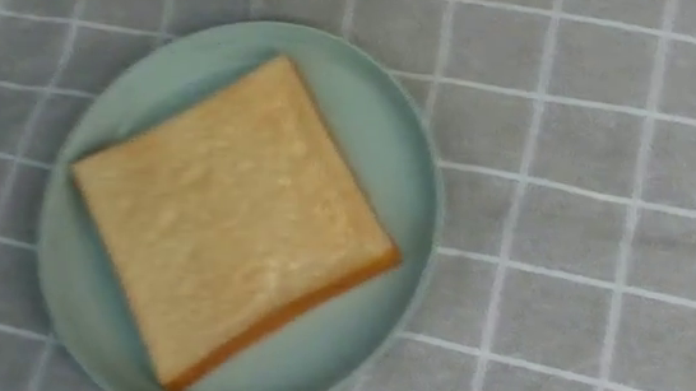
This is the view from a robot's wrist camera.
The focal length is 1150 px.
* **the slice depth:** 19.1 inches
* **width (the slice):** 4.4 inches
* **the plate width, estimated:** 7.5 inches
